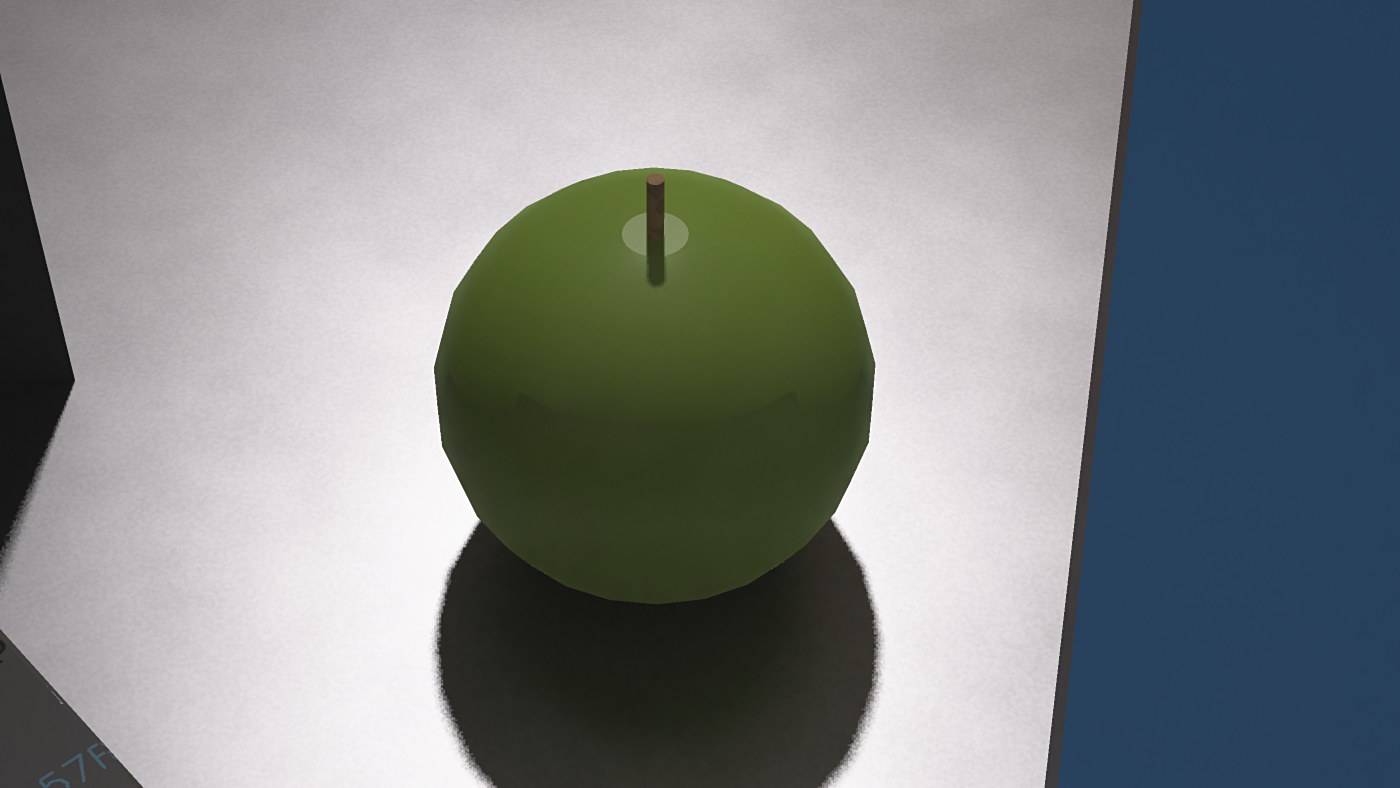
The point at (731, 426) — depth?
approximately 33.2 centimeters
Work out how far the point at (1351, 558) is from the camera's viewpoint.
approximately 145.1 centimeters
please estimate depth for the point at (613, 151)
approximately 44.7 centimeters
